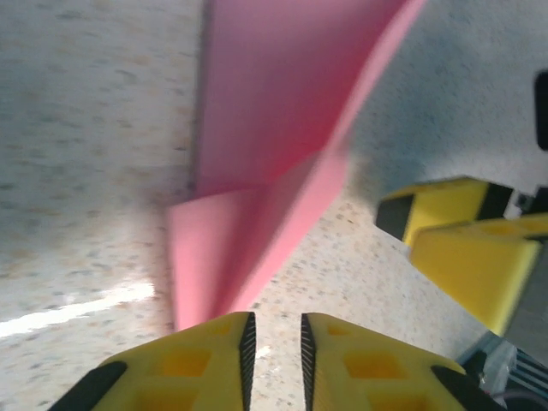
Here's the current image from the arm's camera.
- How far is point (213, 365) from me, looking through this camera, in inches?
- 2.5 inches
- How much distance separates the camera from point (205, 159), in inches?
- 5.3 inches
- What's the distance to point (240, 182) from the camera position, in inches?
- 5.8 inches
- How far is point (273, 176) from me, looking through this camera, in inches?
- 6.3 inches
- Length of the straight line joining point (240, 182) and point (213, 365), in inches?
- 3.7 inches
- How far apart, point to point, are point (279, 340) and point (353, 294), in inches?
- 2.6 inches
